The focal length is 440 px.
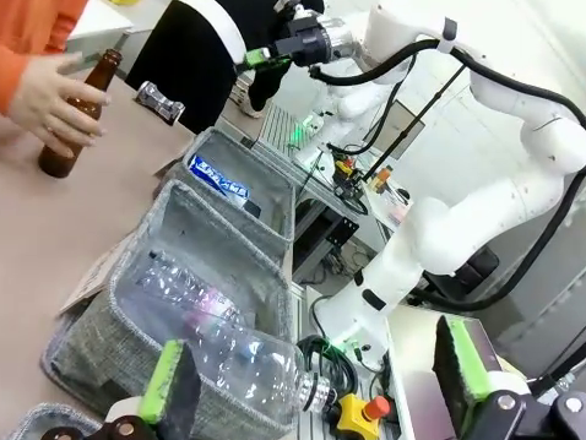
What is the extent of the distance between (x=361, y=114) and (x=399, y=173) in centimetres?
166.9

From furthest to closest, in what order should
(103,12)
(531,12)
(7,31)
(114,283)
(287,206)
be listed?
(531,12)
(103,12)
(287,206)
(7,31)
(114,283)

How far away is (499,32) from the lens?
2.85 metres

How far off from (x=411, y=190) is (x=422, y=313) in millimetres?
2331

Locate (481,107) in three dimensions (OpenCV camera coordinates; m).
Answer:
(1.433, -0.862, 3.113)

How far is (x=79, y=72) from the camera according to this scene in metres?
0.84

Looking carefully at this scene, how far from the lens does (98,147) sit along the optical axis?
0.69 m

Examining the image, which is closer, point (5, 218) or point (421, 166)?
point (5, 218)

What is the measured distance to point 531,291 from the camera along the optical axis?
2932 mm

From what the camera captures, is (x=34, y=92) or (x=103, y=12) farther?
(x=103, y=12)

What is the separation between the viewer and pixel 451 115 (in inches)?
123.98

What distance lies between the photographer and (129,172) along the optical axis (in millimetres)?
704

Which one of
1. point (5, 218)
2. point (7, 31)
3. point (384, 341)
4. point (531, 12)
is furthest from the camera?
point (531, 12)

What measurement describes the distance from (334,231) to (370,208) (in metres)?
0.21

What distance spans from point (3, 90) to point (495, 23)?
3281 millimetres

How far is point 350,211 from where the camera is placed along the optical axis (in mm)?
1910

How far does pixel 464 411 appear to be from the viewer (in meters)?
0.10

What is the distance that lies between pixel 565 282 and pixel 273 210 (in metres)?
2.67

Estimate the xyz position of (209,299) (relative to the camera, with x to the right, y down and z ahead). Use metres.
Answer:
(-0.111, 0.105, 0.575)

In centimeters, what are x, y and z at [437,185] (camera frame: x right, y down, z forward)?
(114.4, -27.4, 340.3)

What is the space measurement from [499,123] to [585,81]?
86.2cm

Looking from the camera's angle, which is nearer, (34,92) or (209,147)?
(34,92)

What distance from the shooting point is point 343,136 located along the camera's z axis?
6.256 feet
